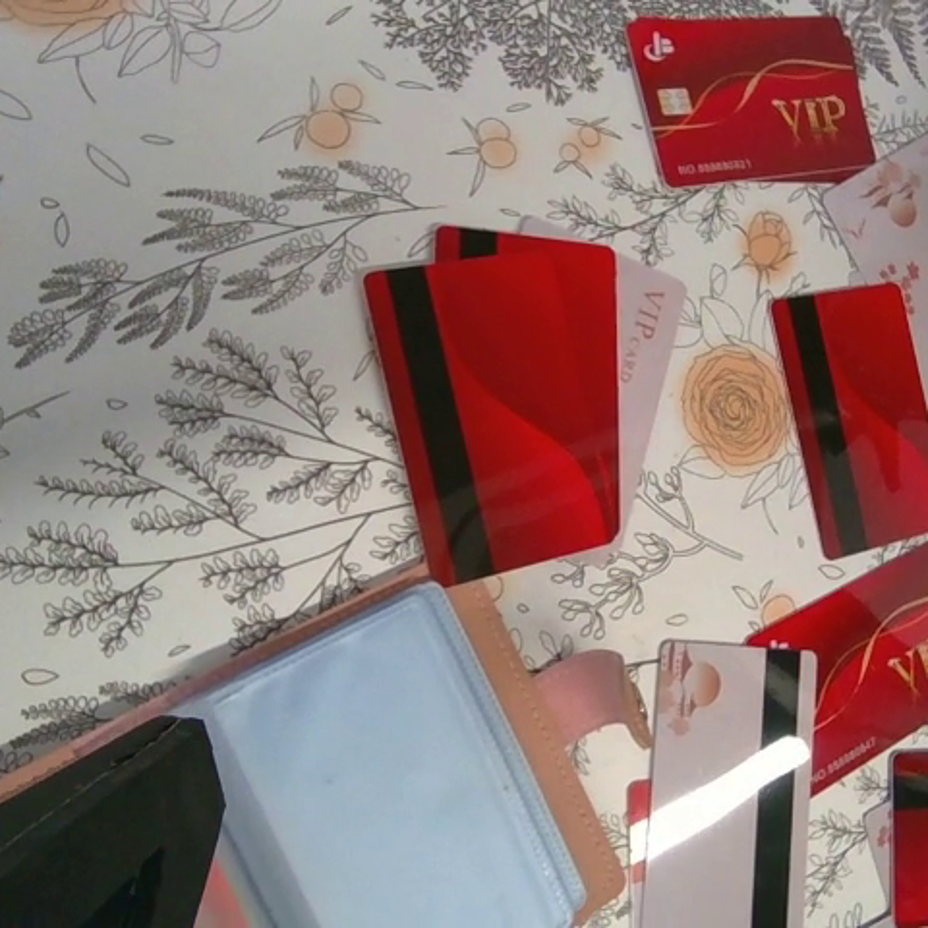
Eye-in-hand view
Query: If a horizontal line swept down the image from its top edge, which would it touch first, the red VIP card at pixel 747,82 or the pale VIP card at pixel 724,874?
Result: the red VIP card
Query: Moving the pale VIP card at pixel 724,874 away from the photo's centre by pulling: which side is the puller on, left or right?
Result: right
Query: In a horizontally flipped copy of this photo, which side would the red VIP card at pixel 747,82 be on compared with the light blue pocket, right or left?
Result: left
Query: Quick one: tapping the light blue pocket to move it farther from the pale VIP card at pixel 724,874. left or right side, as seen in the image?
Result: right
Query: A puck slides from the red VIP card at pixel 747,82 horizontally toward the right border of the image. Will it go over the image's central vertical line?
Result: no
